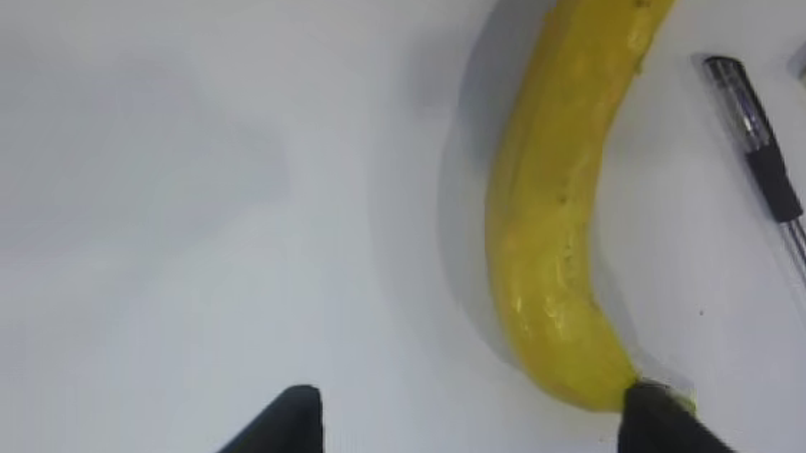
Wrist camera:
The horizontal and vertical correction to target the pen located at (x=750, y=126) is 10.5 cm right and 2.1 cm up.
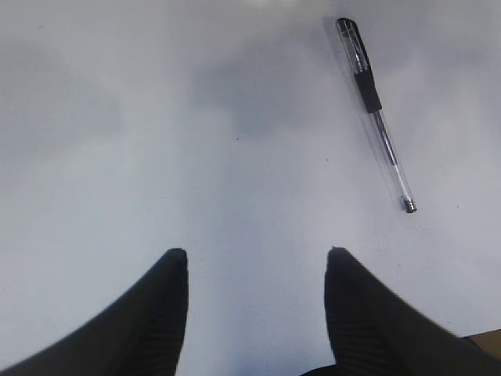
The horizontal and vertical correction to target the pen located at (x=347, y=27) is 6.2 cm right and 7.2 cm up.
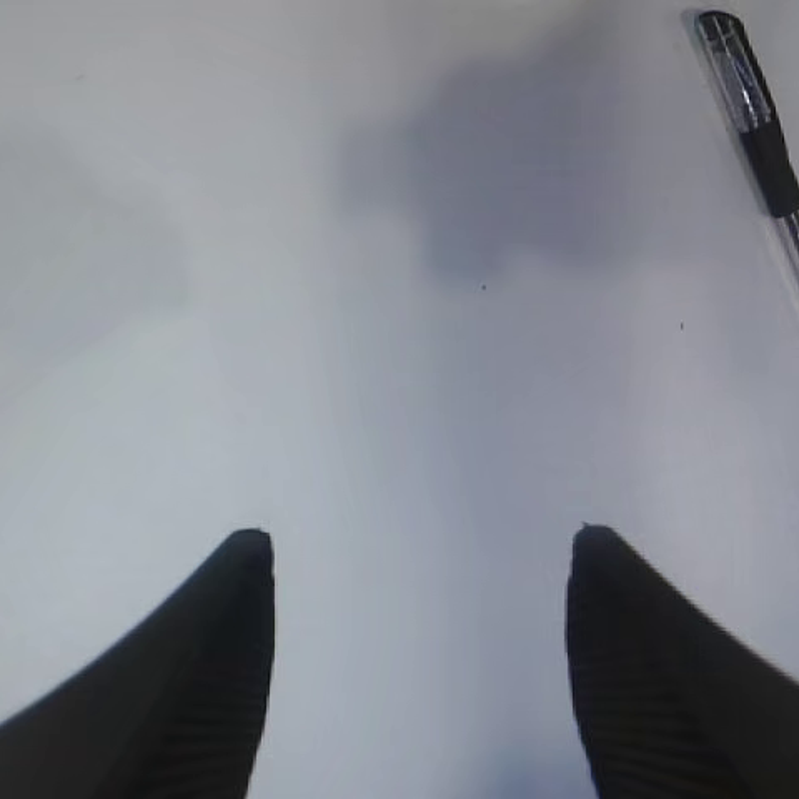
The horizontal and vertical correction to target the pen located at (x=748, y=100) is 10.4 cm right and 6.0 cm up.
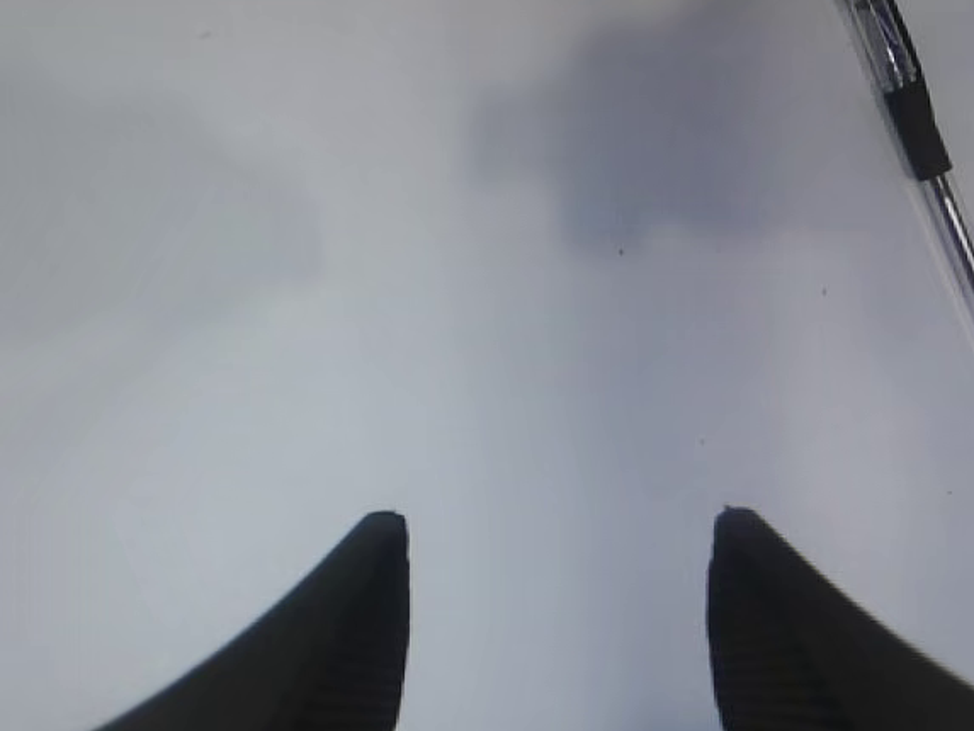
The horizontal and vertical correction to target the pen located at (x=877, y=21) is 9.7 cm right and 7.5 cm up.
